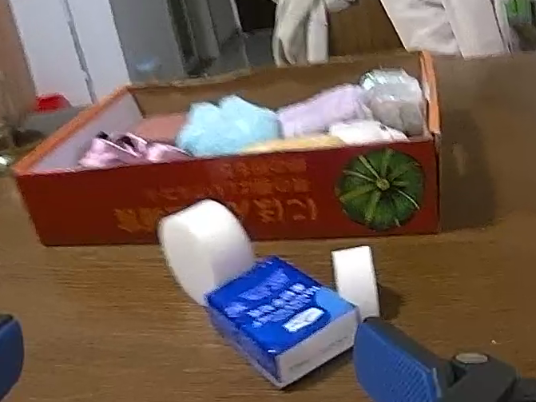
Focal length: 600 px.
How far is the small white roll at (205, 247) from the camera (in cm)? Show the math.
Actual size: about 5.0 cm
Endpoints: (184, 210), (226, 282)
Size in pixels = sqrt((226 - 184)^2 + (282 - 210)^2) = 83 px
Depth = focal length * actual size / size in pixels = 600 * 5.0 / 83 = 36.1 cm
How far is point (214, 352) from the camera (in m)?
0.327
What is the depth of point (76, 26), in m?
3.032
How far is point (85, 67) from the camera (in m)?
3.119
